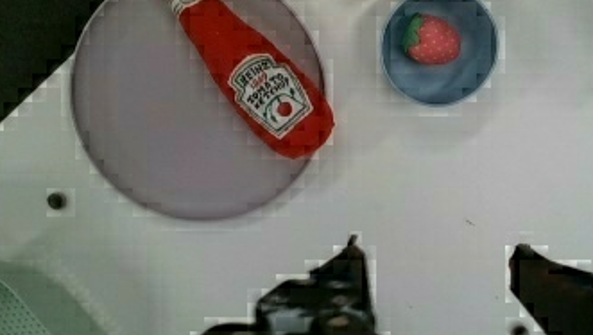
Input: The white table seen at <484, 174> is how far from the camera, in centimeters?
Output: 55.0
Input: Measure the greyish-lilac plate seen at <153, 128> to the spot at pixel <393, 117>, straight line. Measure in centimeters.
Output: 23.6
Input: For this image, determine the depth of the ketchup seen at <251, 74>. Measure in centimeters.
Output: 49.5
